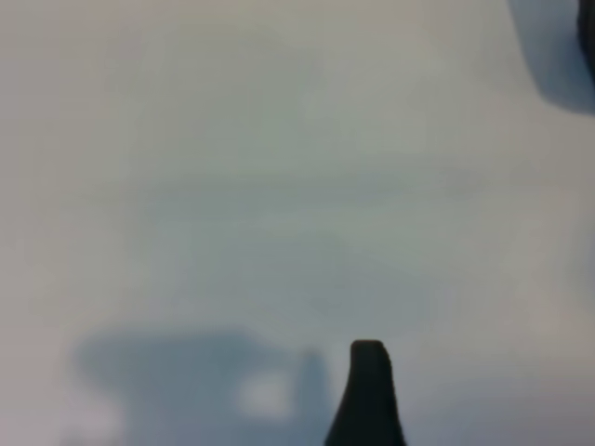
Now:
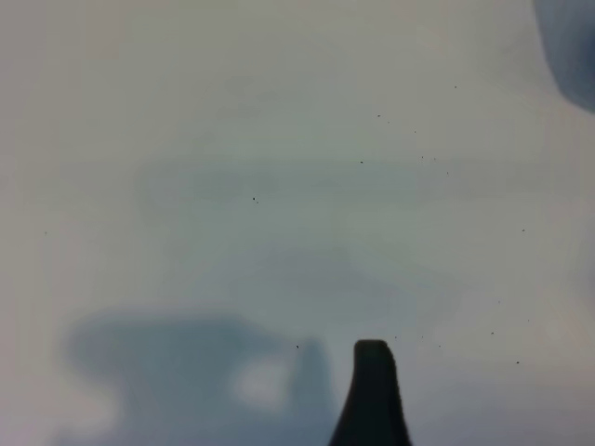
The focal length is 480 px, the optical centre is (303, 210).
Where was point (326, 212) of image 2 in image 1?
[319, 223]
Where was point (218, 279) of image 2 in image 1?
[218, 294]
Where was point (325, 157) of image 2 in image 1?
[316, 171]
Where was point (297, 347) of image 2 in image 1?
[298, 356]
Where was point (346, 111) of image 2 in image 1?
[333, 125]
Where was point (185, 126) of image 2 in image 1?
[179, 150]
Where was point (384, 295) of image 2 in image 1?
[379, 301]
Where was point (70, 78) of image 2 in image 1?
[67, 111]
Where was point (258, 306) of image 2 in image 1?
[258, 318]
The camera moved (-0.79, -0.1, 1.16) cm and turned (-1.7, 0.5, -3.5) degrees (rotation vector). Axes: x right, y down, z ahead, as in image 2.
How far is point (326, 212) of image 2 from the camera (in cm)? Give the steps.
In image 1: (319, 223)
Lens distortion: small
Corrected for the turn = (319, 223) rotated by (1.7, -0.5, 3.5) degrees = (314, 210)
Disparity in x = 314 - 326 = -12 px
Pixels from centre = 314 - 303 = 11 px
Depth = (focal length × move right - pixels from centre × move ahead) / disparity = (480 × (-0.79) - 11 × 1.16) / (-12) = (-379.2 - 12.76) / (-12) = -391.96 / (-12) = 32.7 cm
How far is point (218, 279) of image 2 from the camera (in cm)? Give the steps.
In image 1: (218, 294)
Lens distortion: small
Corrected for the turn = (218, 294) rotated by (1.7, -0.5, 3.5) degrees = (210, 274)
Disparity in x = 210 - 218 = -8 px, too small to triangulate
Depth by eye ≈ 30.7 cm
